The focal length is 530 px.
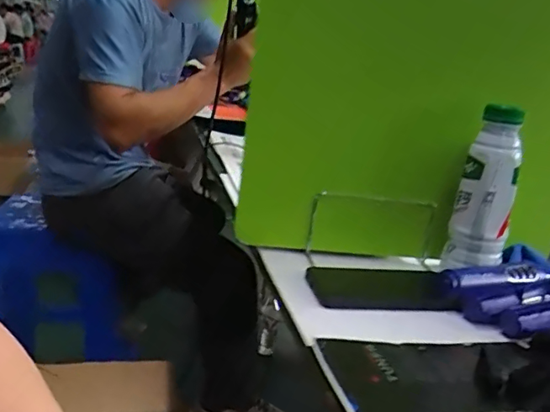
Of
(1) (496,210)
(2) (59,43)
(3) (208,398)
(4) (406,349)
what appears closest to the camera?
(4) (406,349)

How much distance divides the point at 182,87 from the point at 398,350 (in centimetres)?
78.0

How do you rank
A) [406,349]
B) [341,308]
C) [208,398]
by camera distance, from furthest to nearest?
[208,398] → [341,308] → [406,349]

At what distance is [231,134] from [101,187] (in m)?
0.38

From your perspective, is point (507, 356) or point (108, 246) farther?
point (108, 246)

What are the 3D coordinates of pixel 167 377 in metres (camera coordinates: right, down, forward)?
(-0.224, 0.359, 1.098)

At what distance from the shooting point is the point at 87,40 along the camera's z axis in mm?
1011

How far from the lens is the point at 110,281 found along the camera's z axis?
133.4 cm

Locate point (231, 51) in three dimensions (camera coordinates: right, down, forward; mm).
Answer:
(-89, -318, 1082)

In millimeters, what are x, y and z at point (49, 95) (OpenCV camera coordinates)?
(-473, -232, 1101)

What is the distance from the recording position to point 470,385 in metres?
0.41

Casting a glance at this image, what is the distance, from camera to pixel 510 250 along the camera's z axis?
2.027 feet

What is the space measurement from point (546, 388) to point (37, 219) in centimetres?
118.3

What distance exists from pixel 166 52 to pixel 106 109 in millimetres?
309

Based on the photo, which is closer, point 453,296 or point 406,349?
point 406,349

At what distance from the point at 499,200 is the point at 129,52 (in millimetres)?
731

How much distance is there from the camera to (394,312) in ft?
1.67

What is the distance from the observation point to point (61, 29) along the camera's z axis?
3.455ft

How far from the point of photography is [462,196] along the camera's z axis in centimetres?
59.1

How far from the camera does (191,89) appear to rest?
1.08 meters

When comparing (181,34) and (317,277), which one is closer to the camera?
(317,277)

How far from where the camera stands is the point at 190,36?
1.28 meters

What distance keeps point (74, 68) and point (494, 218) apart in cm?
84.7
